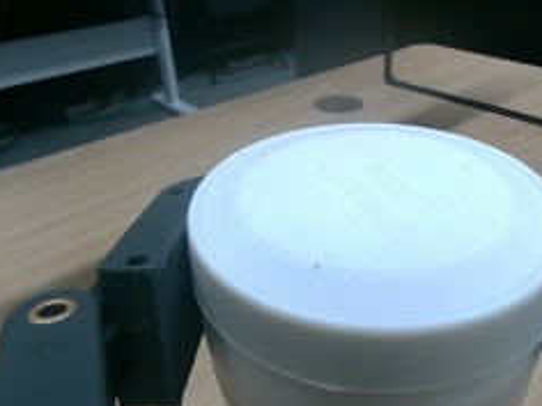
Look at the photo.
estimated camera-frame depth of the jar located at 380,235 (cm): 7.1
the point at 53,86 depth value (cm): 214.5
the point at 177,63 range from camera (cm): 241.1
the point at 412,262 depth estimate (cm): 6.6
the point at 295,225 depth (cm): 7.5
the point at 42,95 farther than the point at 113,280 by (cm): 206.0
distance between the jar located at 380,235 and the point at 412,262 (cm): 0.7
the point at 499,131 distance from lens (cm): 35.2
